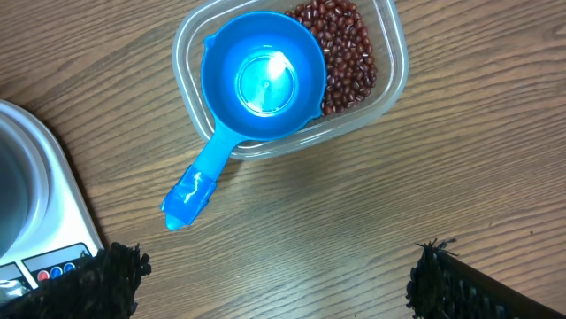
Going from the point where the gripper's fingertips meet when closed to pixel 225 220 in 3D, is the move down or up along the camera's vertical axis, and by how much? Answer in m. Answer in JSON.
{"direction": "down", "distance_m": 0.028}

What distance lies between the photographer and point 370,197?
287mm

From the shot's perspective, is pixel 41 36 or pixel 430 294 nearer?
pixel 430 294

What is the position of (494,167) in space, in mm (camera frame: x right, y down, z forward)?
(212, 10, 281)

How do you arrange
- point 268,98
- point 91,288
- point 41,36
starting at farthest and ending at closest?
point 41,36 → point 268,98 → point 91,288

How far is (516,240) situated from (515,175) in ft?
0.229

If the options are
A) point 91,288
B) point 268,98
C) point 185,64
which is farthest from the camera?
point 268,98

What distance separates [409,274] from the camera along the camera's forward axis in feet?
0.982

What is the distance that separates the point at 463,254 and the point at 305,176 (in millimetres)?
185

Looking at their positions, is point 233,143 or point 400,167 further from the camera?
point 400,167

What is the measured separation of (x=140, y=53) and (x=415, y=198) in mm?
302

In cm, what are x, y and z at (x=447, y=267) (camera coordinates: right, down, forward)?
(4.8, 3.1, 8.1)

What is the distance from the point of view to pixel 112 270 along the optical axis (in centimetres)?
8.0

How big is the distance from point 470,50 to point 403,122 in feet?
0.292

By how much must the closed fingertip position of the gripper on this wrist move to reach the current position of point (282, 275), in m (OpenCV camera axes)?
(0.002, 0.088, 0.207)

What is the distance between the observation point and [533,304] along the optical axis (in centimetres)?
6.0

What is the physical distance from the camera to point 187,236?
0.972 ft

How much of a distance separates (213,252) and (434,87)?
0.898 ft

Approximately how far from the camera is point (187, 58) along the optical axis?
0.200 meters

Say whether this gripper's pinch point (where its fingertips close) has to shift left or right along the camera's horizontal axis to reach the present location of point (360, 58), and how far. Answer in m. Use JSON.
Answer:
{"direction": "right", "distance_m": 0.064}

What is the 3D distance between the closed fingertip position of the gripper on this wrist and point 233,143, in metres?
0.121

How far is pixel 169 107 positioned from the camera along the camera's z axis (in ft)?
0.905

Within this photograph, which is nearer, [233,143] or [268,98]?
[233,143]

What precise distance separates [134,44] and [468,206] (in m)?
0.362

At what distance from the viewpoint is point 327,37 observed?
230 millimetres

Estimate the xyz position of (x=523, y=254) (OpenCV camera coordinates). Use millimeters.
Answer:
(253, 100, 295)

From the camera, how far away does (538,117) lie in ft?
0.896
